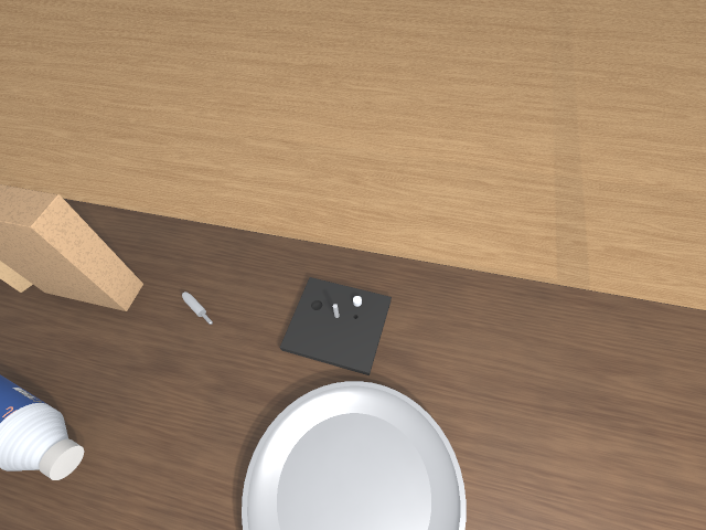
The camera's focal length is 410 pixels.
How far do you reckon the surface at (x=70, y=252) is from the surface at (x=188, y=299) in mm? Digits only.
122
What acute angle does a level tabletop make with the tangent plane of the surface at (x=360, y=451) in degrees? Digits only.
0
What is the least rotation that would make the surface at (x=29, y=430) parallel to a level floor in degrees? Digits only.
34
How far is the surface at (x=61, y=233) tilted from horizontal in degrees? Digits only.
90
